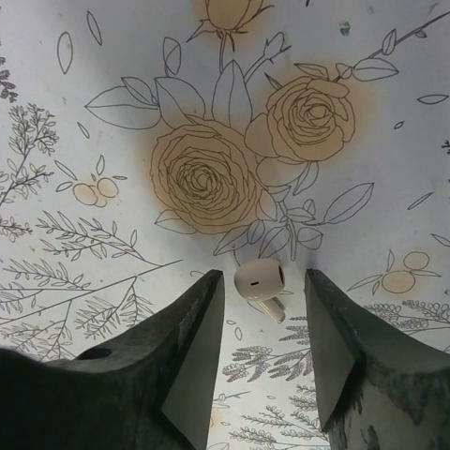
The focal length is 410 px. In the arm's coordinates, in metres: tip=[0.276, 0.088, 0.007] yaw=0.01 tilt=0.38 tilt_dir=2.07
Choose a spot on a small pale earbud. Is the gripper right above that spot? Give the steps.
Small pale earbud: pixel (261, 274)
Spot straight below the gripper: (265, 275)
Error right in the picture ≈ -0.002 m
Error up in the picture ≈ 0.001 m
Picture right, in the arm's axes = (cos(yaw), sin(yaw)) = (cos(0.01), sin(0.01)) = (1.000, 0.010)
Picture up, in the arm's axes = (-sin(yaw), cos(yaw)) = (-0.010, 1.000)
Move = error right * picture right + error up * picture up = -0.002 * (1.000, 0.010) + 0.001 * (-0.010, 1.000) = (-0.002, 0.001) m
Target = tip + move = (0.276, 0.088) + (-0.002, 0.001) = (0.274, 0.089) m
Distance to move = sqrt((-0.002)^2 + 0.001^2) = 0.002 m
Lined up (within 0.02 m)? 0.002 < 0.02, so yes
